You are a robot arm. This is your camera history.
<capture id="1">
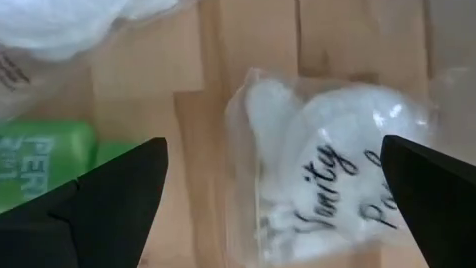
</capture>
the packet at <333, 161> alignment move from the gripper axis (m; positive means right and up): [+0.025, -0.020]
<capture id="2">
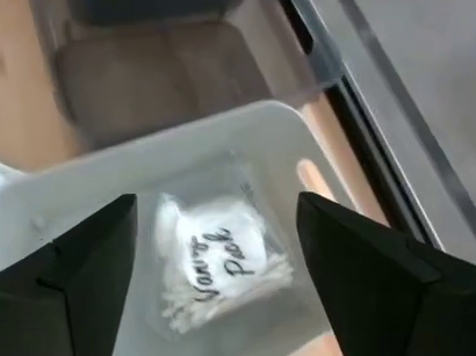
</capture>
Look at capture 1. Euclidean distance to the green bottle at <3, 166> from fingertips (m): 0.088
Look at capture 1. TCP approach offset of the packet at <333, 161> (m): 0.030
